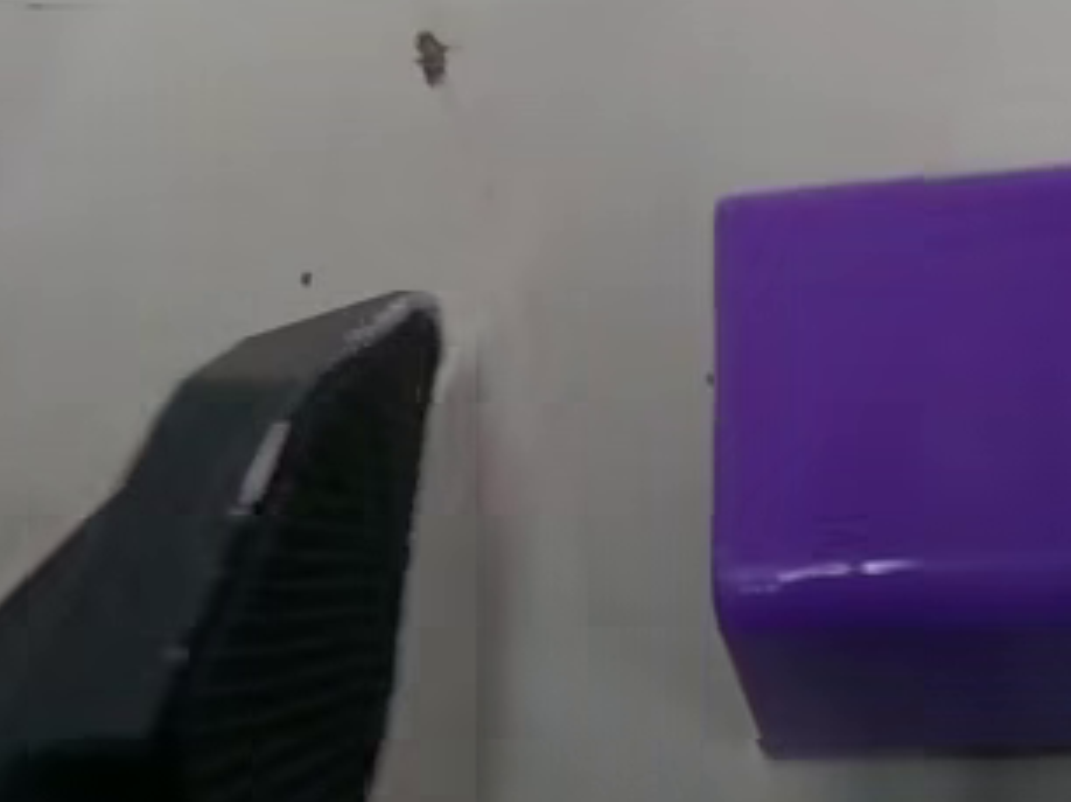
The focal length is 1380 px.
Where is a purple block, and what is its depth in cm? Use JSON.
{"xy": [974, 439], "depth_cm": 7.8}
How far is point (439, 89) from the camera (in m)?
0.133
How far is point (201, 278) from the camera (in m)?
0.123
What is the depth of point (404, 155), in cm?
12.9
